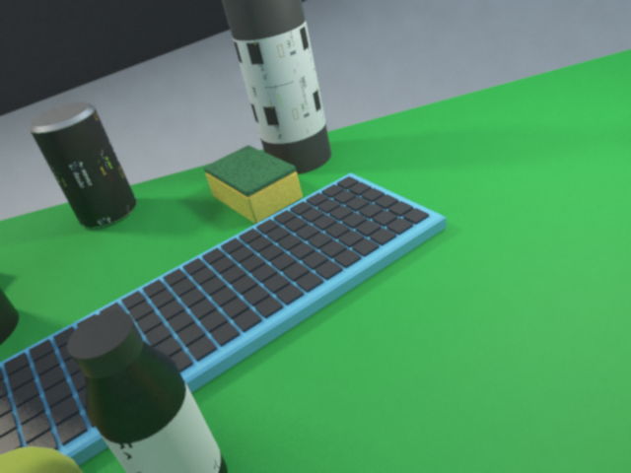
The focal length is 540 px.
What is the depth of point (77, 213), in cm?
57.9
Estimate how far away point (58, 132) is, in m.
0.521
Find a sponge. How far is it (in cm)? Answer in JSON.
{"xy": [253, 182], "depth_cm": 52.3}
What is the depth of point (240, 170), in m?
0.550
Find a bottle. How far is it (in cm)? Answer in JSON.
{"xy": [141, 400], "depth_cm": 24.8}
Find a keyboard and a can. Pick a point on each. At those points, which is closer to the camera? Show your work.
Keyboard: pixel (220, 304), depth ≈ 41.5 cm
Can: pixel (84, 164), depth ≈ 54.3 cm
Compare the depths: 41.5 < 54.3
Answer: keyboard
